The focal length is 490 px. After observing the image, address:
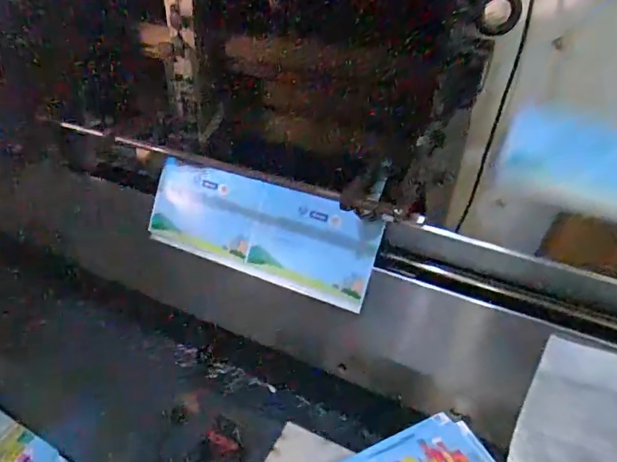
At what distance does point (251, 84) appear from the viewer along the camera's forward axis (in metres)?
0.594

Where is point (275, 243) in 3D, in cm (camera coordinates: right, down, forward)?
(-4.2, 1.5, 60.3)

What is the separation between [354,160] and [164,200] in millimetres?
261

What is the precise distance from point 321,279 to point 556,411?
277 mm

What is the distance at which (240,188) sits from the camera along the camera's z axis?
62.2 centimetres

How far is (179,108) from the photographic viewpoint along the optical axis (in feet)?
1.964

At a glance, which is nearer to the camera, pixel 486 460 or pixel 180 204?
pixel 486 460

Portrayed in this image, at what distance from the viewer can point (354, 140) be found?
0.585 metres

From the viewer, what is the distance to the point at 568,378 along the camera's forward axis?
50.7cm

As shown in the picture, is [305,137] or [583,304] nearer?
[583,304]

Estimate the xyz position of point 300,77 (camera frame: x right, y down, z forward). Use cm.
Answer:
(-1.1, -18.4, 58.3)

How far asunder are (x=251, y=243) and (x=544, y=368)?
0.348 meters

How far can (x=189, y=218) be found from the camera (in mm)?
640

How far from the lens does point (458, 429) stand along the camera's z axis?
53.5 cm

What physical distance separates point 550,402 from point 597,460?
7.7cm

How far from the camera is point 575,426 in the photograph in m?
0.520

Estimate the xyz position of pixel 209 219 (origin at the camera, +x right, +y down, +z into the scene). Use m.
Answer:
(-0.131, -0.016, 0.632)

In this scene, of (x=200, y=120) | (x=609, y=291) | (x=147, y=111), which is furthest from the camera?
(x=147, y=111)

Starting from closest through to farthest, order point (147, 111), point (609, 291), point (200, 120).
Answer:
point (609, 291) < point (200, 120) < point (147, 111)

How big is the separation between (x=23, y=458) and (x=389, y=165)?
90.2 cm

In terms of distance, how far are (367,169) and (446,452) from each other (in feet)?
1.046

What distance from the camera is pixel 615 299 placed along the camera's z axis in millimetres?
506

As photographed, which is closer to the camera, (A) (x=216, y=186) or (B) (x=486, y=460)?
(B) (x=486, y=460)
